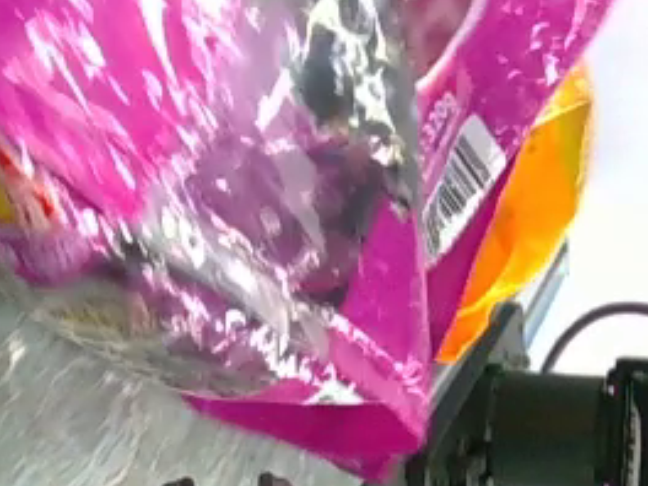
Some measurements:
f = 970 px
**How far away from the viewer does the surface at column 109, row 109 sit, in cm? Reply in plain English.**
The z-distance from the camera to the surface at column 109, row 109 is 12.1 centimeters.

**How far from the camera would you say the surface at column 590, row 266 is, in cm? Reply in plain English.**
The camera is separated from the surface at column 590, row 266 by 77.3 centimeters.

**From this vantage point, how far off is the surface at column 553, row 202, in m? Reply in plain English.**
The range from the camera to the surface at column 553, row 202 is 0.298 meters.

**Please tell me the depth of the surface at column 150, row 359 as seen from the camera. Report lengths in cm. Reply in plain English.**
In camera coordinates, the surface at column 150, row 359 has a depth of 16.6 centimeters.

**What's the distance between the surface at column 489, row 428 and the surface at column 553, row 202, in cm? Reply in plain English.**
A string stretched from the surface at column 489, row 428 to the surface at column 553, row 202 would measure 20.2 centimeters.

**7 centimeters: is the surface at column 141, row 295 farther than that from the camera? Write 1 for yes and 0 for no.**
1

